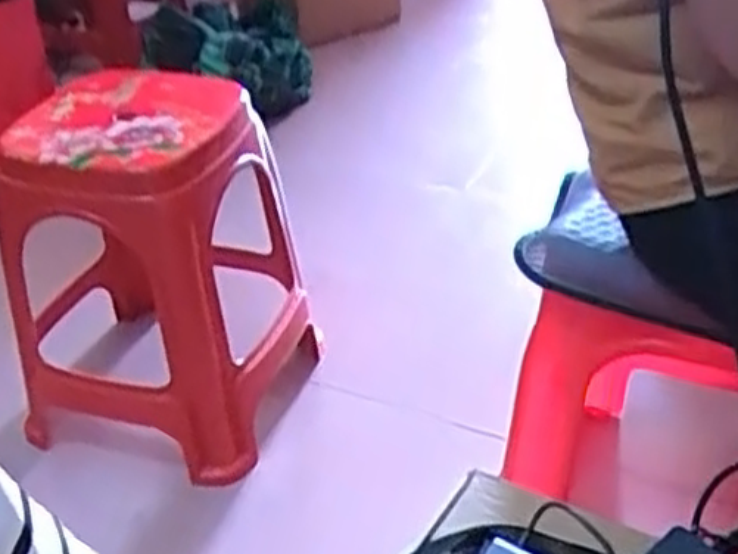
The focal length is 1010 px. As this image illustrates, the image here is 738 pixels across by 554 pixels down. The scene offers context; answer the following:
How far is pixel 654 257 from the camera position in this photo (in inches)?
31.28

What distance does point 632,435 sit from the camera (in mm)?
1385

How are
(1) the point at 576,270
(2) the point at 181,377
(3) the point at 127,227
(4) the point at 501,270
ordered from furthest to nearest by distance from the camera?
(4) the point at 501,270 > (2) the point at 181,377 > (3) the point at 127,227 > (1) the point at 576,270

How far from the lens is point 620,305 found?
858 mm

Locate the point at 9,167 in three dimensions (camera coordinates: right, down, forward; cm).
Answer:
(-41.7, -12.7, 117.2)

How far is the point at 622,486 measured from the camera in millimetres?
1334

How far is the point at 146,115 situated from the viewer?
1.23 meters

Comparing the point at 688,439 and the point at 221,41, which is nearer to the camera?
the point at 688,439

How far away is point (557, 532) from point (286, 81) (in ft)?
5.23

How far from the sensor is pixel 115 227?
113.6 centimetres

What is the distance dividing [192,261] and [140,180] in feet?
0.39

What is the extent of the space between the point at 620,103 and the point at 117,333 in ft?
3.63

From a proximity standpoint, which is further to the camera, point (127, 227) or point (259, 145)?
point (259, 145)

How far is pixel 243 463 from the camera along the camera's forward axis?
1324 millimetres

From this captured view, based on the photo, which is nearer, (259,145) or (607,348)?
(607,348)

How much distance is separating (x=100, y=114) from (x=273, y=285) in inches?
15.55

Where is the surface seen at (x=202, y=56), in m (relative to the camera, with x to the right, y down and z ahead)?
(-0.335, -0.443, 2.037)

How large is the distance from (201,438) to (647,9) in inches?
32.24

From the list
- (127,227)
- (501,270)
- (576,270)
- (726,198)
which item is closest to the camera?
(726,198)

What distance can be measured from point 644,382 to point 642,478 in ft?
0.43

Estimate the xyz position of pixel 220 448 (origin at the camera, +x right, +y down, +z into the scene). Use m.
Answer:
(-0.191, 0.220, 1.300)

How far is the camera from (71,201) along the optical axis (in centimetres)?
115.0

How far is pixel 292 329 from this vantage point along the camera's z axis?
153.1 cm
